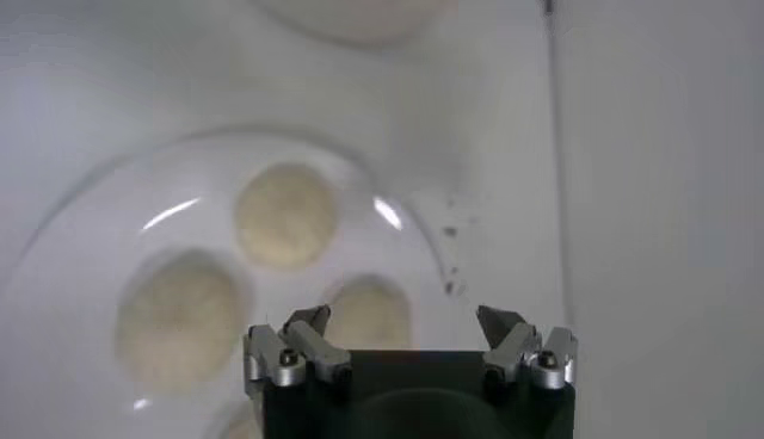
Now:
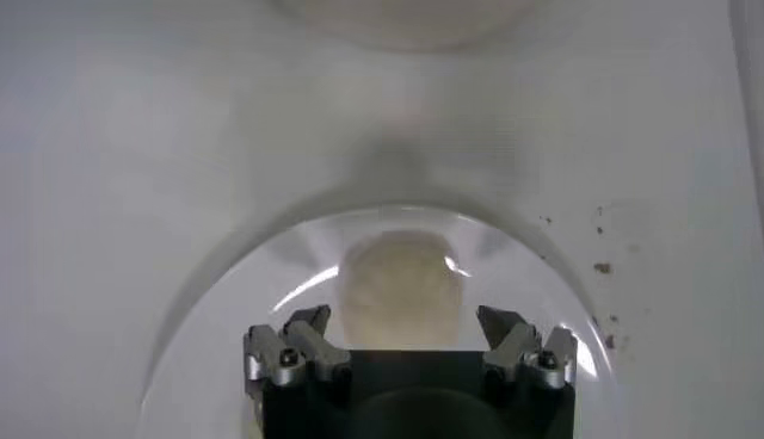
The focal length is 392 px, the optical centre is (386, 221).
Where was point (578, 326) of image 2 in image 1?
[425, 267]
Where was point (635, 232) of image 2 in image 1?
[477, 209]
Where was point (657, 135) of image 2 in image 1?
[500, 143]
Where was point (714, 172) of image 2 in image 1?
[536, 178]
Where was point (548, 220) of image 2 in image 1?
[413, 186]
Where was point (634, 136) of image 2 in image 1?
[484, 140]
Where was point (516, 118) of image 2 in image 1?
[399, 107]
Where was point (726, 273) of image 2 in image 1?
[538, 252]
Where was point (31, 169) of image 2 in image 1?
out of view
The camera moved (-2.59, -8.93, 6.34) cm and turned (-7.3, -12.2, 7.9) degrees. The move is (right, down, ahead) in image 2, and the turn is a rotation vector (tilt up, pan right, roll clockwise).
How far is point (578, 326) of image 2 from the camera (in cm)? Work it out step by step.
Same point in image 1: (425, 267)
Lens distortion: small
Without the rotation = (425, 267) rotated by (7.3, 12.2, -7.9) degrees = (515, 206)
Disparity in y = 206 - 326 = -120 px
Pixels from centre = 206 - 221 = -15 px
Depth = (focal length · move down - pixels from centre · move ahead) / disparity = (392 · (-8.93) - (-15) · 6.34) / (-120) = (-3500.56 - (-95.1)) / (-120) = -3405.46 / (-120) = 28.4 cm
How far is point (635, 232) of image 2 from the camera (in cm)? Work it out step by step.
Same point in image 1: (477, 209)
Lens distortion: small
Without the rotation = (477, 209) rotated by (7.3, 12.2, -7.9) degrees = (567, 136)
Disparity in y = 136 - 232 = -96 px
Pixels from centre = 136 - 221 = -85 px
Depth = (focal length · move down - pixels from centre · move ahead) / disparity = (392 · (-8.93) - (-85) · 6.34) / (-96) = (-3500.56 - (-538.9)) / (-96) = -2961.66 / (-96) = 30.9 cm
